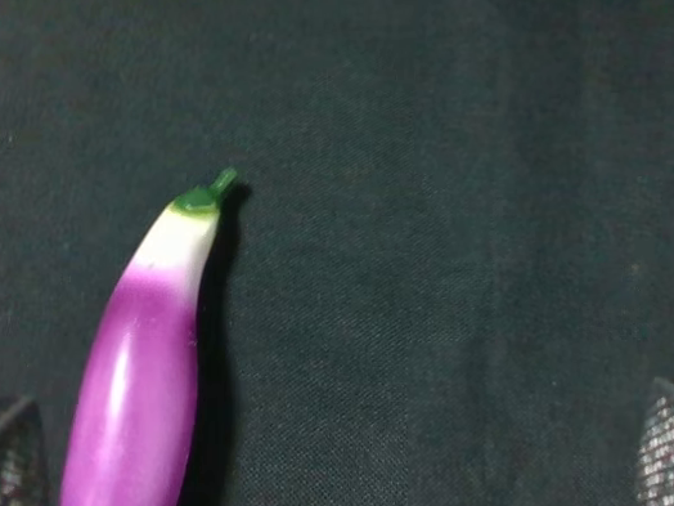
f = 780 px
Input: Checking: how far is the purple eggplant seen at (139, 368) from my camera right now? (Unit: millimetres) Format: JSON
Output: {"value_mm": 328}
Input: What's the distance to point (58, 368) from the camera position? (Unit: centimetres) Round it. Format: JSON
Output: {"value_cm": 37}
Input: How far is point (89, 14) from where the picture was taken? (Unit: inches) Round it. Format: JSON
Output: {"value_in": 18}
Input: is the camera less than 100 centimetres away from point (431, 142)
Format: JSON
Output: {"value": true}
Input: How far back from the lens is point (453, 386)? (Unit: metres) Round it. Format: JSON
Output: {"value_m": 0.38}
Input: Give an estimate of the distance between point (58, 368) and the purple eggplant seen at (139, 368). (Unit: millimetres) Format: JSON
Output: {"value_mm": 62}
